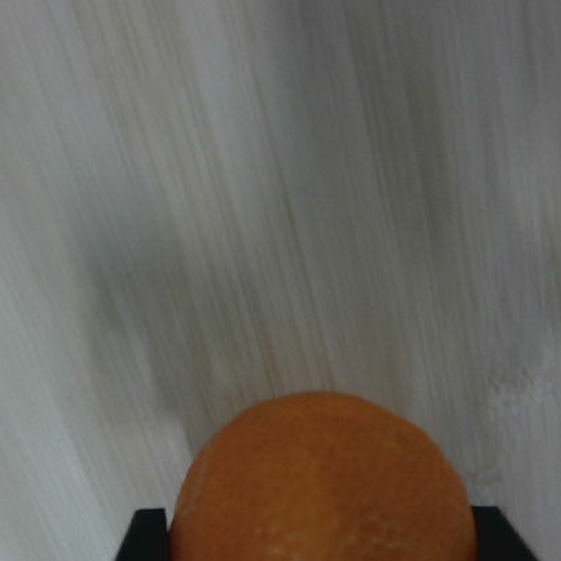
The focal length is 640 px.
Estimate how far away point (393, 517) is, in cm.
12.3
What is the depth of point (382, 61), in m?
0.146
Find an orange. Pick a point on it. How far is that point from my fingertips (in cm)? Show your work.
Where the fingertips would meet: pixel (313, 536), depth ~ 16.0 cm
Orange: pixel (322, 521), depth ~ 12.0 cm
Forward = object depth - fingertip depth = 12.0 - 16.0 = -4.0 cm
Right of the fingertips ~ -0.1 cm
Down from the fingertips ~ -1.7 cm
Total distance = sqrt(forward**2 + right**2 + down**2) = sqrt((-4.0)**2 + (-0.1)**2 + (-1.7)**2) = 4.3 cm
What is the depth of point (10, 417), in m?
0.175
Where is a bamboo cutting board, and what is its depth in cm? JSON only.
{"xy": [132, 209], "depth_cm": 15.6}
